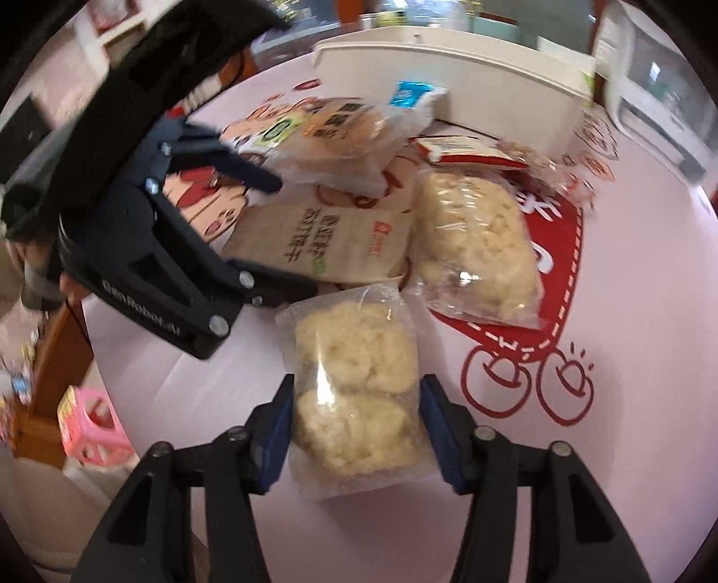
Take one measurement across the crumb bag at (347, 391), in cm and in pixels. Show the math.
Physical size ≈ 4.8 cm
Endpoints: (294, 400), (418, 380)
Apparent size = √((418 - 294)² + (400 - 380)²) = 126 px
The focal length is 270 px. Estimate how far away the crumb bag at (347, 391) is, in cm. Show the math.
Distance from the camera = focal length · physical size / apparent size = 270 · 4.8 / 126 = 10.3 cm
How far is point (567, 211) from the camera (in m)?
0.16
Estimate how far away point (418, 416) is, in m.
0.10
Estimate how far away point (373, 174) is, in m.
0.16
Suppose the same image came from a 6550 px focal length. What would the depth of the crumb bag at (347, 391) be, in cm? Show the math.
Distance from the camera = focal length · physical size / apparent size = 6550 · 4.8 / 126 = 249.5 cm
